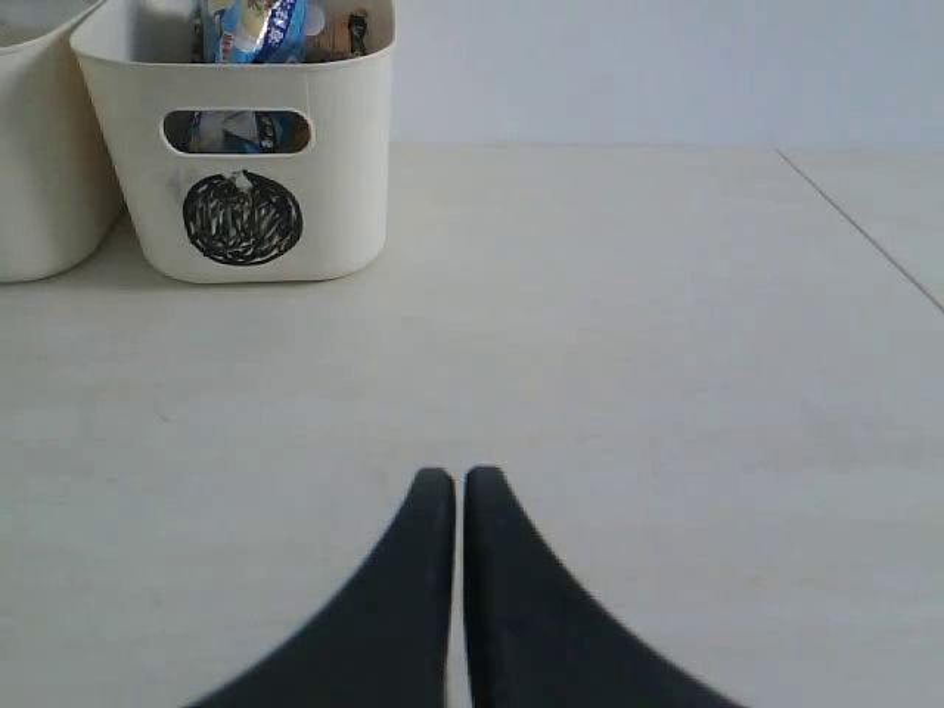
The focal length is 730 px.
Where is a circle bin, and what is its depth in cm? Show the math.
Position in the image: (300, 214)
Edge pixels: (108, 141), (388, 141)
Size in pixels = 388 - 108 = 280 px
True size ≈ 15.6 cm
Distance = focal length · true size / size in pixels = 730 · 15.6 / 280 = 40.7 cm
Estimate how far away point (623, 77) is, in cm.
63.2
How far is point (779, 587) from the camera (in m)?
0.300
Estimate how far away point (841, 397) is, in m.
0.398
